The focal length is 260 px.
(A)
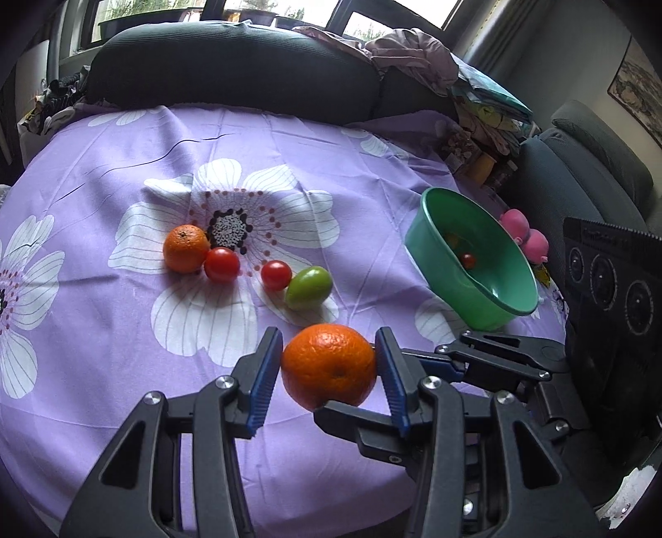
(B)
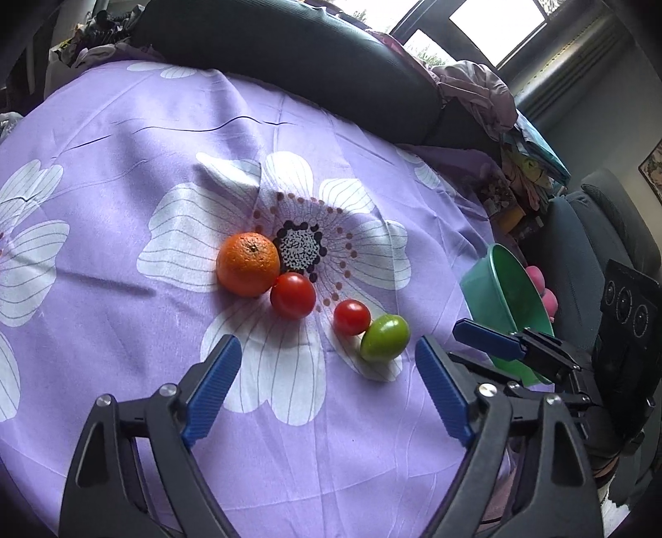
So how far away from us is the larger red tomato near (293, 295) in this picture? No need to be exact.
16cm
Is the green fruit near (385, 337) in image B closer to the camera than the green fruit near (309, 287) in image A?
Yes
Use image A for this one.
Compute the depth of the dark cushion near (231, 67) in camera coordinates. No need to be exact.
38cm
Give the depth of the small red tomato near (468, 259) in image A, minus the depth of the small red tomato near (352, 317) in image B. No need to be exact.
15cm
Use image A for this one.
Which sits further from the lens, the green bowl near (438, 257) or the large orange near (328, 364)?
The green bowl
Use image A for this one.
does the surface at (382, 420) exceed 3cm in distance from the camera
Yes
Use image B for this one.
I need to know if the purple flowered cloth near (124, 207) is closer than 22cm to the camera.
Yes
